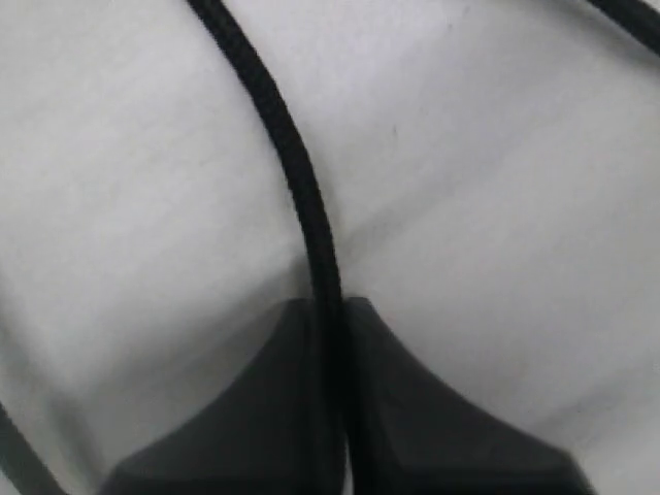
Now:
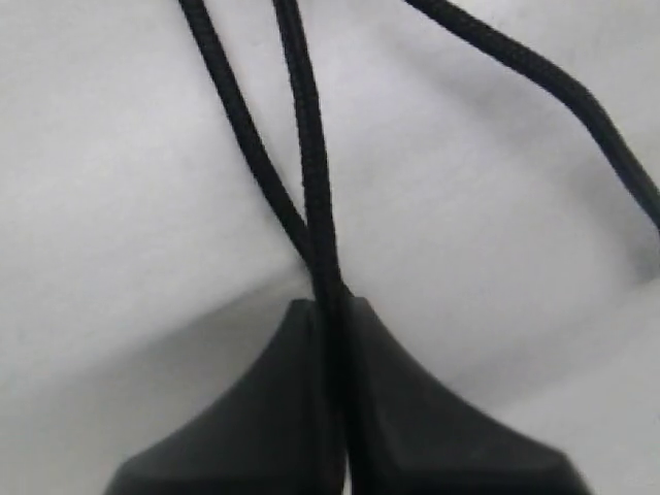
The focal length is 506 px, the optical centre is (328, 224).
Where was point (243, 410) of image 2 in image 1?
on the gripper
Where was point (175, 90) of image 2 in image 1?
out of view
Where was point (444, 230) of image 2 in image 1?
hidden
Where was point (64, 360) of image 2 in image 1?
out of view
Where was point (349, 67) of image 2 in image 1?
[103, 194]
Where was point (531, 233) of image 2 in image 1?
hidden
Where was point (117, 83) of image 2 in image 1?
out of view
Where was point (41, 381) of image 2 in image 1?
out of view
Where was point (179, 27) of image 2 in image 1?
out of view
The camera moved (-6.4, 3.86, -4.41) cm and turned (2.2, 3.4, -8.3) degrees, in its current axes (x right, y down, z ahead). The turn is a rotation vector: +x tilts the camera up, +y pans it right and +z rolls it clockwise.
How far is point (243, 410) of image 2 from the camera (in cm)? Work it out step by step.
In image 1: it moves with the camera, so can't triangulate
Depth: about 7.1 cm
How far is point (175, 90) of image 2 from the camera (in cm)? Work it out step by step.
In image 1: out of view, so can't triangulate
Depth: about 15.7 cm
